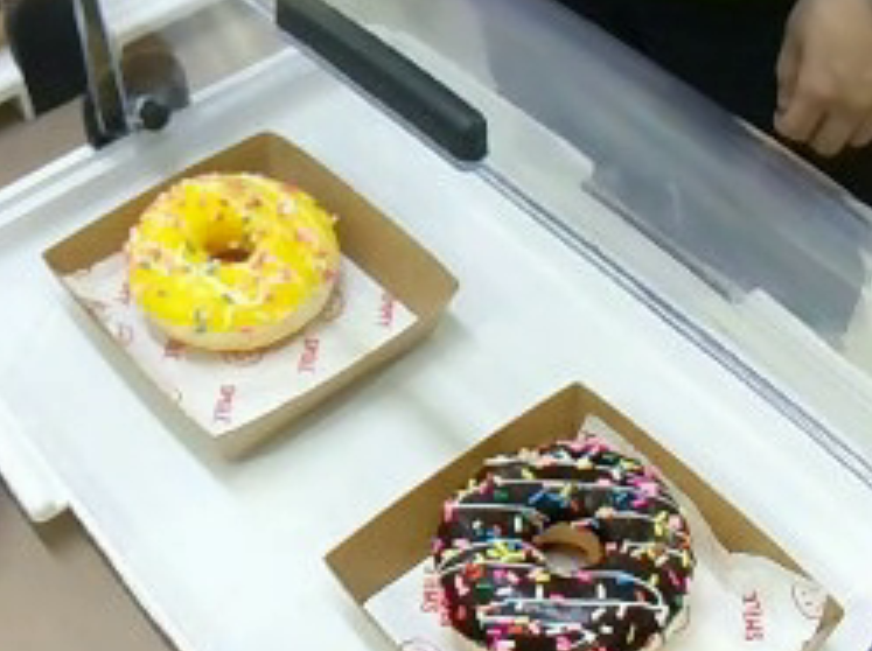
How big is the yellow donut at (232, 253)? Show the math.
Real size ≈ 9.4 cm
Opposite edges: (127, 262), (337, 262)
Apparent size = 337 - 127 = 210 px
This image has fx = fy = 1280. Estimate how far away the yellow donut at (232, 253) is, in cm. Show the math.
Distance from the camera = focal length · real size / apparent size = 1280 · 9.4 / 210 = 57.3 cm
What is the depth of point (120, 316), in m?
0.59
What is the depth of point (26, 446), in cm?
54.9
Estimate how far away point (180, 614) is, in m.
0.50
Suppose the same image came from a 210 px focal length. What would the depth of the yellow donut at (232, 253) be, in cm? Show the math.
Distance from the camera = focal length · real size / apparent size = 210 · 9.4 / 210 = 9.4 cm
